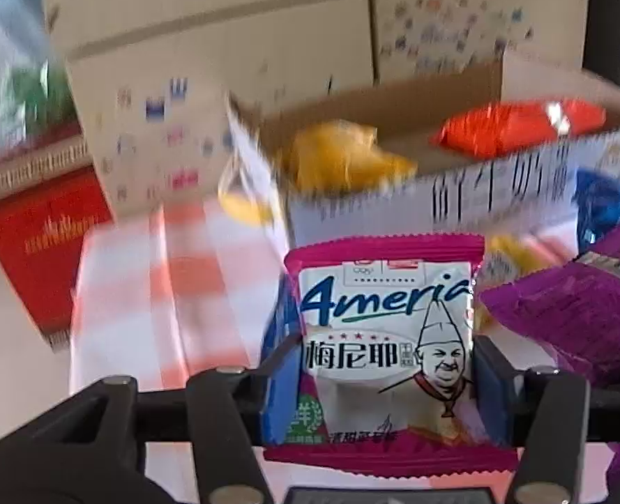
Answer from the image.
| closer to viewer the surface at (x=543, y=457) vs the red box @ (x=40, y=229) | the surface at (x=543, y=457) |
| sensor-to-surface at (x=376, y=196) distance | 287 mm |
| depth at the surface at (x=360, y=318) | 149 mm |
